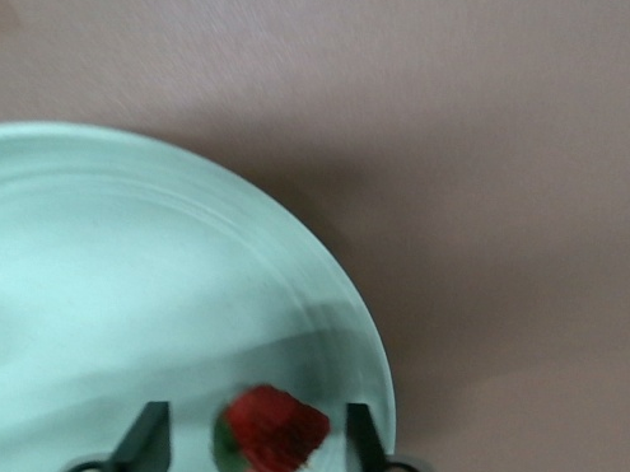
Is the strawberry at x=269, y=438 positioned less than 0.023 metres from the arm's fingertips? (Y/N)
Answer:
Y.
